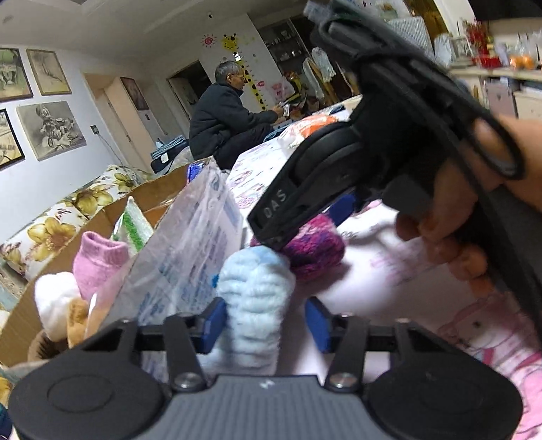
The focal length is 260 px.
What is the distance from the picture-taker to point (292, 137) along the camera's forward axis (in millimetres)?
458

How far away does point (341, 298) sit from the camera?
0.168 meters

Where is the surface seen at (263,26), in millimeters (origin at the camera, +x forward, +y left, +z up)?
(3662, 113, 3359)

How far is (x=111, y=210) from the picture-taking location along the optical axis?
13.16 inches

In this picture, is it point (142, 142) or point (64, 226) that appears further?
point (142, 142)

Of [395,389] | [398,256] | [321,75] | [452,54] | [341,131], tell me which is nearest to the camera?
[395,389]

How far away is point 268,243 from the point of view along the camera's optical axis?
16.0 cm

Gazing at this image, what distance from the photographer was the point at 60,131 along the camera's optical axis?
1.307m

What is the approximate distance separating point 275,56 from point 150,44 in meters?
2.095

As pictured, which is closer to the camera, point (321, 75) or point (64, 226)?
point (64, 226)

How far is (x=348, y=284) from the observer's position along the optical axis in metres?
0.176

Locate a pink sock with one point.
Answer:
(98, 258)

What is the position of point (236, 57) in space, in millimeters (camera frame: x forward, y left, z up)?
(3533, 524, 2544)

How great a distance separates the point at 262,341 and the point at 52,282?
0.195 m

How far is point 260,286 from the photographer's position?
0.426ft

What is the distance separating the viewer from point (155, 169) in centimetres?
191.8

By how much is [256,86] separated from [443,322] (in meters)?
4.198

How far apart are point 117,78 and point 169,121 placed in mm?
1230
